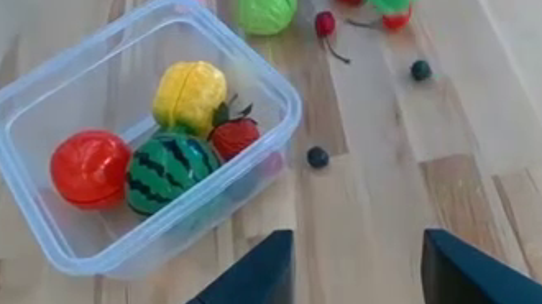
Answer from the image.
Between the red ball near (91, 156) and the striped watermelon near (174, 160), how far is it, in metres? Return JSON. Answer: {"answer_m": 0.057}
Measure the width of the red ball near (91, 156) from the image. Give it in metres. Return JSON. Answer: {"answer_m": 0.049}
